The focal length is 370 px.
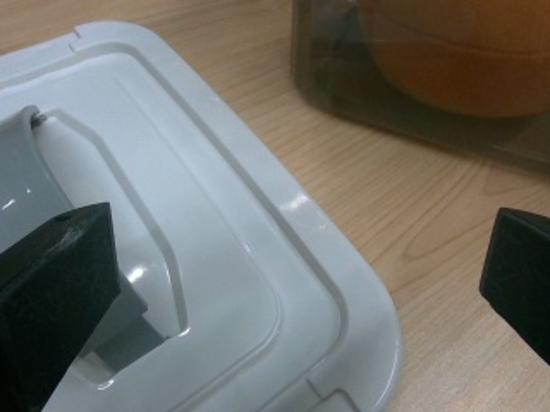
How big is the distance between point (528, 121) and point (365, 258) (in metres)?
0.10

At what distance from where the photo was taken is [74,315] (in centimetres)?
7.0

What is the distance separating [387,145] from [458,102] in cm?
3.8

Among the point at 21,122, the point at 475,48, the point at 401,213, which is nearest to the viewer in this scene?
the point at 21,122

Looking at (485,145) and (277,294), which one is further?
(485,145)

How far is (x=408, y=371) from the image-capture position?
5.38 inches

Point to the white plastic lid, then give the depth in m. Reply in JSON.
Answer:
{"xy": [244, 258], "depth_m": 0.154}

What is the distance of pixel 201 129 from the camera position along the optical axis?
0.600 feet

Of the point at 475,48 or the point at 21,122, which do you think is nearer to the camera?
the point at 21,122

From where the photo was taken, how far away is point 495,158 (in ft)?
0.62

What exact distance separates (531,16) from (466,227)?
0.09 meters

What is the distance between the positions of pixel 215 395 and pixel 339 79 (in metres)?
0.15

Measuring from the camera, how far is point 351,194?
0.18 metres

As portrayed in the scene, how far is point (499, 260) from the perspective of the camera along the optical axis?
79 mm

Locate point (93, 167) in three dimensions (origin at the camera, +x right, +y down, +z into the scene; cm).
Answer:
(-8.5, -1.8, 17.2)

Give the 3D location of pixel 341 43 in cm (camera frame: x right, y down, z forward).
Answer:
(3.1, -7.7, 17.7)

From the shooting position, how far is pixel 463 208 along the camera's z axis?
0.18 metres

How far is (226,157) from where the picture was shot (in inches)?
6.87
